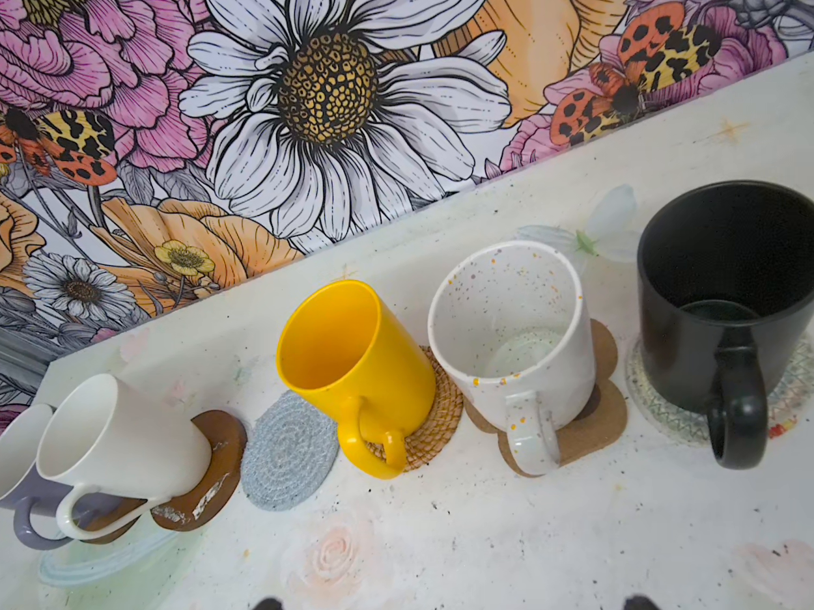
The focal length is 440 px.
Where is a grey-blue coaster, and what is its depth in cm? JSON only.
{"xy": [292, 442], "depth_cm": 39.1}
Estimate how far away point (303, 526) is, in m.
0.355
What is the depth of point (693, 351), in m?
0.220
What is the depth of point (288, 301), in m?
0.494
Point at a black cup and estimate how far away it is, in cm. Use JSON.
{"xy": [740, 247], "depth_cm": 24.1}
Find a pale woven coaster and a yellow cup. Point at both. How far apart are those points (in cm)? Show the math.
Pale woven coaster: at (679, 423), depth ~ 27.3 cm
Yellow cup: at (357, 374), depth ~ 26.8 cm
Offset in the image plane ~ 20.2 cm
Depth offset = 27.3 - 26.8 = 0.5 cm
Distance = sqrt(offset in the image plane**2 + depth offset**2) = sqrt(20.2**2 + 0.5**2) = 20.2 cm
